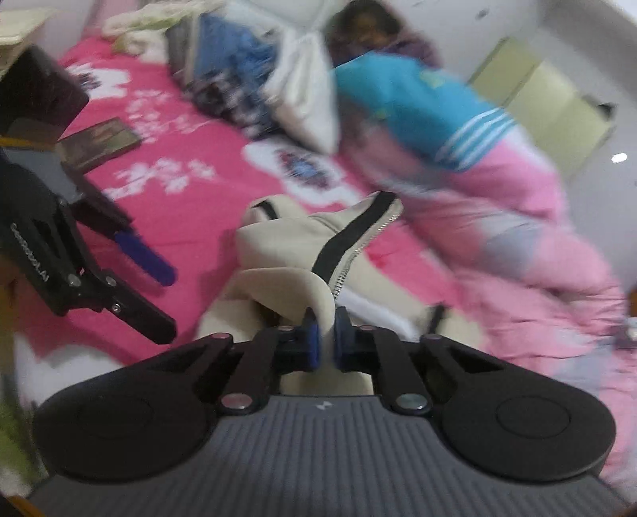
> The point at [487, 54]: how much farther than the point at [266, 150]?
128.2 cm
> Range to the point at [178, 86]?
52.7 cm
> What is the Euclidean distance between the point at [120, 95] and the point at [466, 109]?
68.7 cm
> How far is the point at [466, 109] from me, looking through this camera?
53.1 cm
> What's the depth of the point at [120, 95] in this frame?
39.2 cm
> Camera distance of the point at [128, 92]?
40.8 cm
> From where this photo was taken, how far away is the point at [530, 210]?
56.0 cm
